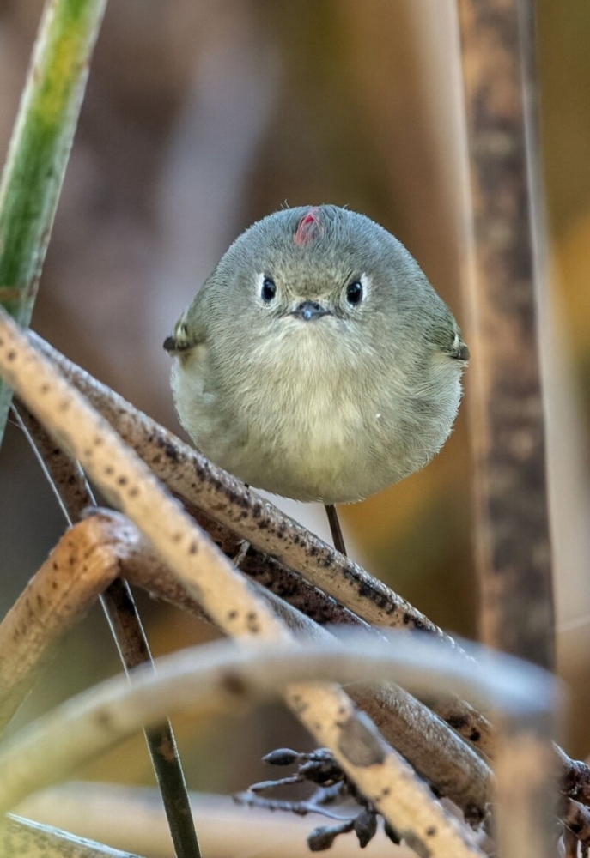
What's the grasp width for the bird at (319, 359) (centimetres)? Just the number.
5.5
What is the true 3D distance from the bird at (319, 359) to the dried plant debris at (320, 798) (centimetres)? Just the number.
7.9
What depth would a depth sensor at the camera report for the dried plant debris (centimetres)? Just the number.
27.6
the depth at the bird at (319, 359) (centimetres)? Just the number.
30.0
